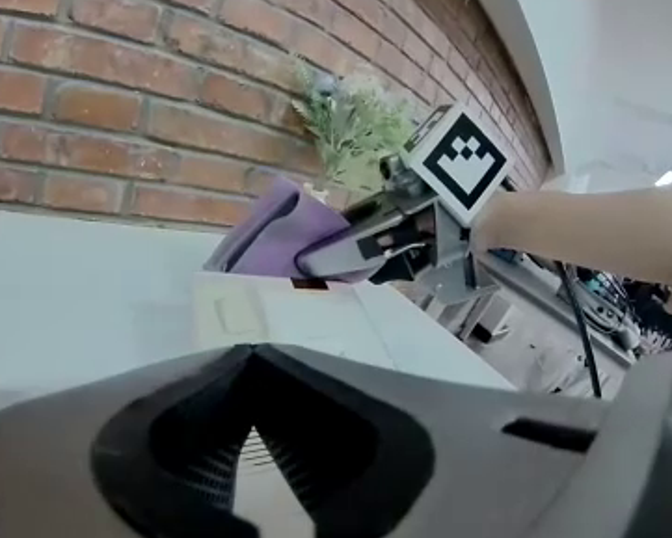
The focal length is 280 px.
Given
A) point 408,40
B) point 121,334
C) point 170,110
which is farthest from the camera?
point 408,40

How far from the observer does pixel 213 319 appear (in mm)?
180

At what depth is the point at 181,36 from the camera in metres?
0.23

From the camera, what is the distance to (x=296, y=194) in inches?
9.22

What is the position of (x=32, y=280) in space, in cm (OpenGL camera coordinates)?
(-26.9, -2.7, -16.4)

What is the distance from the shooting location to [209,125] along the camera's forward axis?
0.32 meters

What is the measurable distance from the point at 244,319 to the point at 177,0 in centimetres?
37.4

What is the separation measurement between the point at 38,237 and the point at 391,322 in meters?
0.47

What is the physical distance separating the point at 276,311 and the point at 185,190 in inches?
10.34

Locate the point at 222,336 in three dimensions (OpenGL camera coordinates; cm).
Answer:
(-7.1, -4.6, -17.5)

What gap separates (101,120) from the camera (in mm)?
224

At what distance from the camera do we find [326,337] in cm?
22.1

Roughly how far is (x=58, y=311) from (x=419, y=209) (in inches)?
12.01

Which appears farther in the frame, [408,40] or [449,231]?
[408,40]

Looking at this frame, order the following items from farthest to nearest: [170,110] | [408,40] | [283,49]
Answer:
[408,40] → [283,49] → [170,110]

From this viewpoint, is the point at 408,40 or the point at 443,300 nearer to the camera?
the point at 443,300

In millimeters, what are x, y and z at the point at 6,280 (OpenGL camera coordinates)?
(-282, -29, -143)

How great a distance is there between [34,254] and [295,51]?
447 mm

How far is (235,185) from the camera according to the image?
40.4cm

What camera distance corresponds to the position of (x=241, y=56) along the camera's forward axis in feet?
0.97

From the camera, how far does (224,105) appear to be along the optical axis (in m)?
0.32

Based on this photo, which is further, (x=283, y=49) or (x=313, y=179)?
(x=313, y=179)

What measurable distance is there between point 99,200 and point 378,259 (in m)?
0.35
